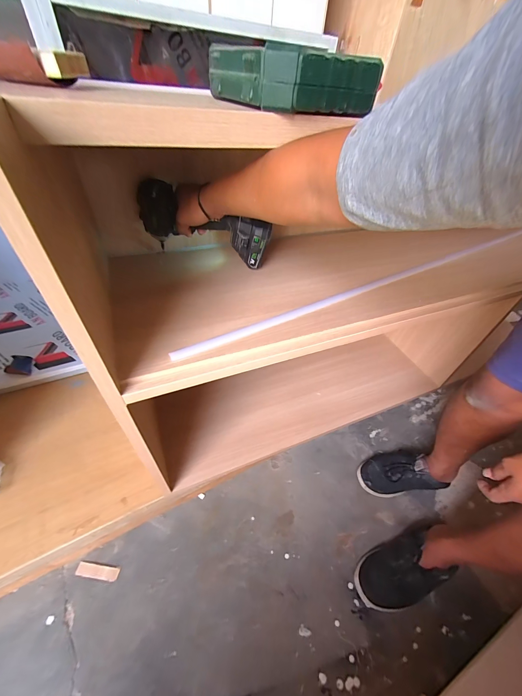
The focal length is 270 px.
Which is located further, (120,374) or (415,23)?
(415,23)

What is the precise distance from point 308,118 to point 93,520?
0.827m

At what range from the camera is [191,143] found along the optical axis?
0.258 meters

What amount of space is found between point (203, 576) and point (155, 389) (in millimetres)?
507

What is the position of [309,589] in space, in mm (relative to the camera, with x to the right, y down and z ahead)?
(108, 532, 591)

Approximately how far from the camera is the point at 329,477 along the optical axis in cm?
76.5

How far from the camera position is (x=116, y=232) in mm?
551

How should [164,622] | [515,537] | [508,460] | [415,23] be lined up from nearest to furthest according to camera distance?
[508,460], [515,537], [164,622], [415,23]

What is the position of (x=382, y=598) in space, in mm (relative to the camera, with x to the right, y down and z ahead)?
(255, 528, 566)

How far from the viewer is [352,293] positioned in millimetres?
534

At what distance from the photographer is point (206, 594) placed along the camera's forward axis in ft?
1.889

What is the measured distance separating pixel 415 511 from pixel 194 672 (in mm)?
593

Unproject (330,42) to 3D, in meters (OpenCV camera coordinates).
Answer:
(0.147, -0.643, 0.566)

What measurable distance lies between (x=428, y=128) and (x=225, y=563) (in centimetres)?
79.4

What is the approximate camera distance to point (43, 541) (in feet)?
1.880

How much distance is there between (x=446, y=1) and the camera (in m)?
0.610

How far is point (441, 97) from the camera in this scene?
6.17 inches

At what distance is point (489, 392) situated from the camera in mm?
454

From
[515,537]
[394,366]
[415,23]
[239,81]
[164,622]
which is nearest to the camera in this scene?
[239,81]

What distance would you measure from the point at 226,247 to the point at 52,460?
0.699 metres

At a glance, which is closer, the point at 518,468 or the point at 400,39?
the point at 518,468

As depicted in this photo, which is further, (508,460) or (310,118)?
(508,460)

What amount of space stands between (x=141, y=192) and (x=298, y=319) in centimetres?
33.4
